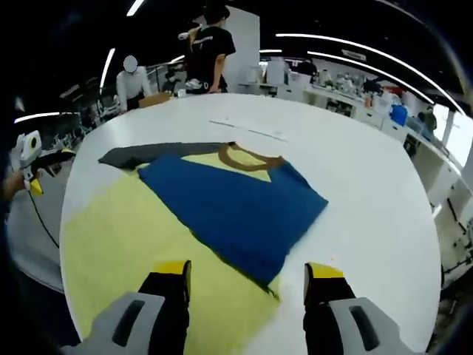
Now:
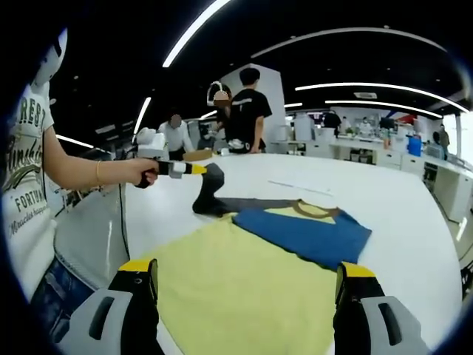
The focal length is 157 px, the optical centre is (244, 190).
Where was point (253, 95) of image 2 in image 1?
[215, 32]
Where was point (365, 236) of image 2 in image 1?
[315, 209]
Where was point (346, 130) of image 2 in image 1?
[325, 82]
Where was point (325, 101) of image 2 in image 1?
[308, 52]
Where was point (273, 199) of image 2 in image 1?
[200, 142]
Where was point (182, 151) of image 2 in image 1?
[139, 98]
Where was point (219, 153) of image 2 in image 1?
[176, 95]
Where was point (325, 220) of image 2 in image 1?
[257, 174]
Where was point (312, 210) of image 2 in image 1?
[243, 158]
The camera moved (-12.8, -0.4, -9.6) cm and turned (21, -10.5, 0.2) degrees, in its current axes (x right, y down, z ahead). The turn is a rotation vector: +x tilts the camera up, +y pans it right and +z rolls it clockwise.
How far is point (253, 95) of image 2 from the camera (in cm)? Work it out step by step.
Same point in image 1: (215, 32)
Lens distortion: too large to triangulate
Depth ≈ 126.2 cm
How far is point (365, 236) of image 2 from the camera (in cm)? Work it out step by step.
Same point in image 1: (315, 209)
Lens distortion: too large to triangulate
Depth ≈ 25.3 cm
